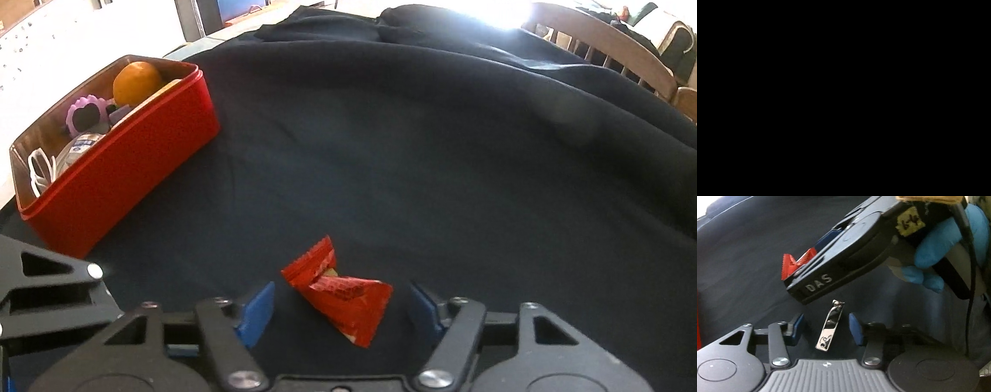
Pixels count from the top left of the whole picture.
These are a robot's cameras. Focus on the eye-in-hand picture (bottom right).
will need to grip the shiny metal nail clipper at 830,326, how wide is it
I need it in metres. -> 0.013 metres
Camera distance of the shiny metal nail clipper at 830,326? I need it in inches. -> 6.1 inches
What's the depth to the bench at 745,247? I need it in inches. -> 9.6 inches
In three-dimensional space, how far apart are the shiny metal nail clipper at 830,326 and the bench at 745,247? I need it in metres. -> 0.198 metres
